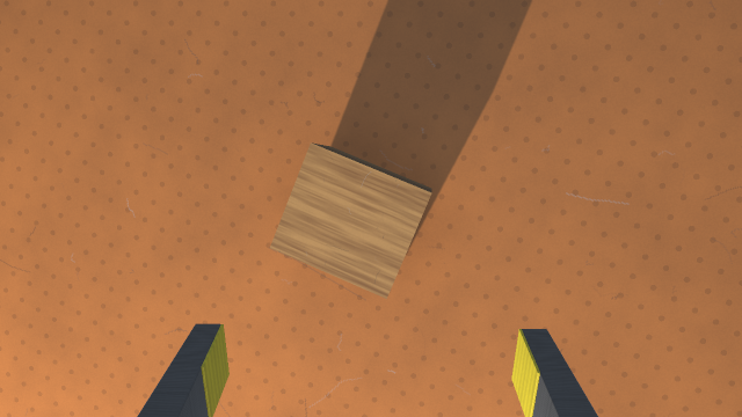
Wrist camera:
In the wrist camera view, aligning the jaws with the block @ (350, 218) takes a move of 1.0 centimetres to the left and 1.9 centimetres up.
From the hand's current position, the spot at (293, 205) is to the left.
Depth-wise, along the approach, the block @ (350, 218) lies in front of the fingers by 6.7 centimetres.
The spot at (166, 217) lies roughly 16.6 centimetres from the fingertips.
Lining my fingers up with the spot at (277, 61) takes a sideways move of 5.0 centimetres to the left.
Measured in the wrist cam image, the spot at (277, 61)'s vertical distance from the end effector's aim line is 7.8 centimetres up.
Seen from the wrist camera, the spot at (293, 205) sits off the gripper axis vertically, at 2.4 centimetres up.
